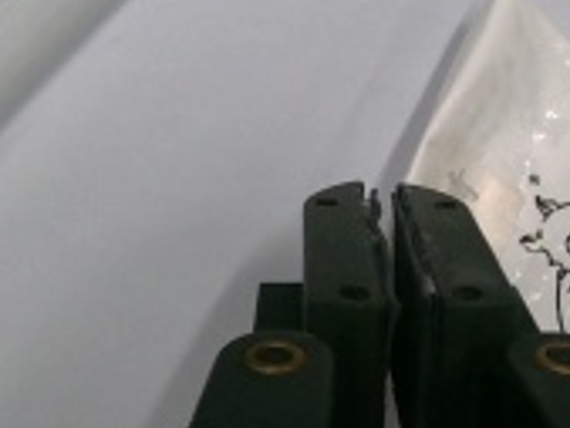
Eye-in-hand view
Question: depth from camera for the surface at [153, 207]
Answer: About 118 mm from the camera.

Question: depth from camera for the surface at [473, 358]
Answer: About 73 mm from the camera.

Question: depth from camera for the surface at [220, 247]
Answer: About 116 mm from the camera.

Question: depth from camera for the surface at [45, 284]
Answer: About 112 mm from the camera.

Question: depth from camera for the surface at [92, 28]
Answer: About 134 mm from the camera.

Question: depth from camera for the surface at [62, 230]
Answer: About 116 mm from the camera.

